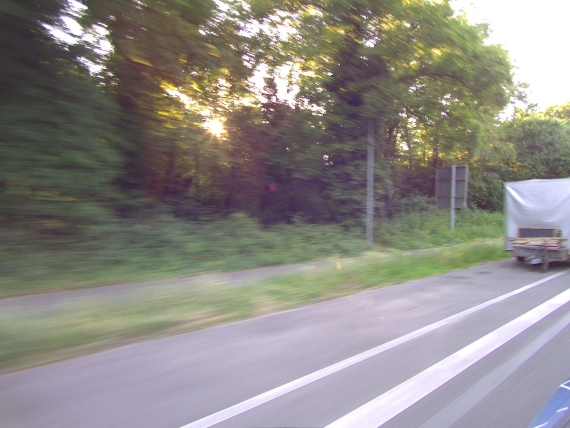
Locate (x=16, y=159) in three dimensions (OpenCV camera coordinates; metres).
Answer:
(-5.89, -1.14, 7.82)

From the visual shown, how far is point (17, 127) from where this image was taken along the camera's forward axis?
7747 millimetres

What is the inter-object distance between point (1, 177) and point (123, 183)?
656 cm

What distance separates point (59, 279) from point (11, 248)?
1596 millimetres

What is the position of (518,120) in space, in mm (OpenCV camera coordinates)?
(26418, -10106, 39553)

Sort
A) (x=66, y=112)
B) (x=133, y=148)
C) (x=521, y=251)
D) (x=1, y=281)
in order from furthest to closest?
(x=133, y=148) > (x=521, y=251) > (x=66, y=112) > (x=1, y=281)

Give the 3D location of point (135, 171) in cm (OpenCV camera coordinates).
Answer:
(-588, -162, 1393)

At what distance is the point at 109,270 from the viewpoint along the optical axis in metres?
7.98

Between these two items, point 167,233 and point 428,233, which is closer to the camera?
point 167,233

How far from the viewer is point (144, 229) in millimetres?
10318

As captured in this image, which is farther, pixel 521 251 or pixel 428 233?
pixel 428 233

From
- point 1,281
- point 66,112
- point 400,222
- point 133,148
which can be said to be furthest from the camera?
point 400,222

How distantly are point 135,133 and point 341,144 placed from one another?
8.11 m

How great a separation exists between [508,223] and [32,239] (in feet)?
41.7

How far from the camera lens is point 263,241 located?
11.6 metres

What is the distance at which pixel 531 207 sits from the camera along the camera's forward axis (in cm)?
993

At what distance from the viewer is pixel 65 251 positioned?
28.1 ft

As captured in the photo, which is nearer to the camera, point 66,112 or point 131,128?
point 66,112

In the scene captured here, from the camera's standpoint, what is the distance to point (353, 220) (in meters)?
15.8

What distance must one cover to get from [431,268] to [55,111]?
33.9ft

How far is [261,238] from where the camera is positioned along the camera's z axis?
11687 millimetres

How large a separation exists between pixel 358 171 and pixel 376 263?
22.3 ft

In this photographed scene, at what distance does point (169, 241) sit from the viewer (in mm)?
10132
